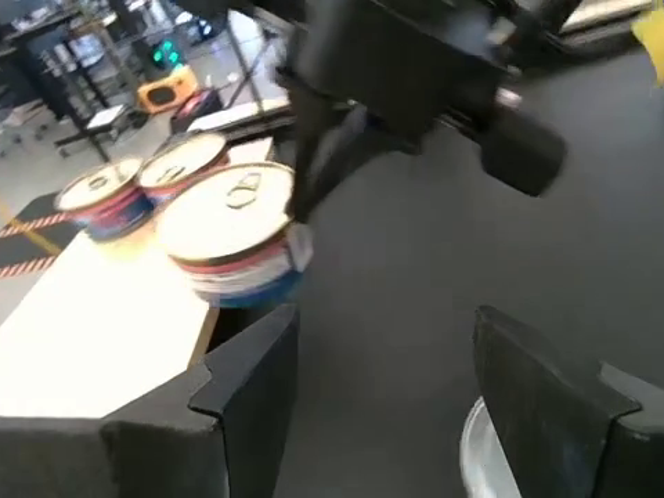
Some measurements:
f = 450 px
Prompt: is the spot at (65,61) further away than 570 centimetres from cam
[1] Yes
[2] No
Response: 2

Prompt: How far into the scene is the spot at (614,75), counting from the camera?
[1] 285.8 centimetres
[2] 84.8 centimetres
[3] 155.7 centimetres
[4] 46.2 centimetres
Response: 4

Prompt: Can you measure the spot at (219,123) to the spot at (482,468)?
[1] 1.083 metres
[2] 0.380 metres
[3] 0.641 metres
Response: 3

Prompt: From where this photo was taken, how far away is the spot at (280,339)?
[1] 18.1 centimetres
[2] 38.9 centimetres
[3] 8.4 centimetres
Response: 3

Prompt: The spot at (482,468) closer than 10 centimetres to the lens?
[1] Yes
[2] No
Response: 2

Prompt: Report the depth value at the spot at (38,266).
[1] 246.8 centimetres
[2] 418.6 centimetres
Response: 1

